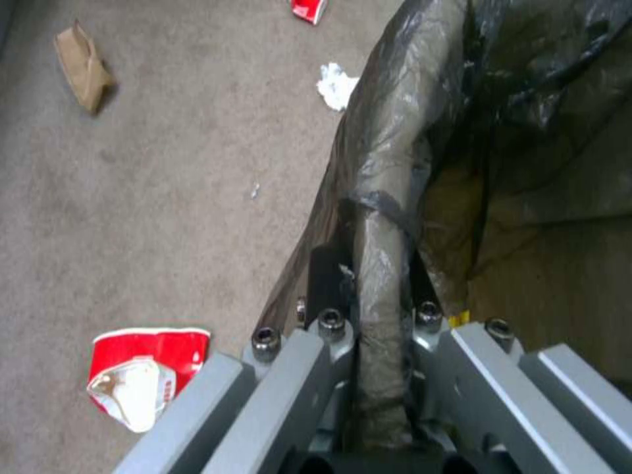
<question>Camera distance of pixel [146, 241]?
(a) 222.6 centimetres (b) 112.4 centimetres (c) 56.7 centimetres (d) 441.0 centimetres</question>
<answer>(c) 56.7 centimetres</answer>
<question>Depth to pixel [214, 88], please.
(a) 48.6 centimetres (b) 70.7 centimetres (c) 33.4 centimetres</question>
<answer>(b) 70.7 centimetres</answer>
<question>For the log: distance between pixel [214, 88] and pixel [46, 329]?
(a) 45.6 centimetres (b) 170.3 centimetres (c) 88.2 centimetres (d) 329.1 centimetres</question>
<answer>(a) 45.6 centimetres</answer>
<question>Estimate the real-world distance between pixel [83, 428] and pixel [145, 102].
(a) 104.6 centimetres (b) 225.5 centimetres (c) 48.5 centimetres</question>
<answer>(c) 48.5 centimetres</answer>
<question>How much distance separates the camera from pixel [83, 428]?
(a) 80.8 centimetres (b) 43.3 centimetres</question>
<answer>(b) 43.3 centimetres</answer>
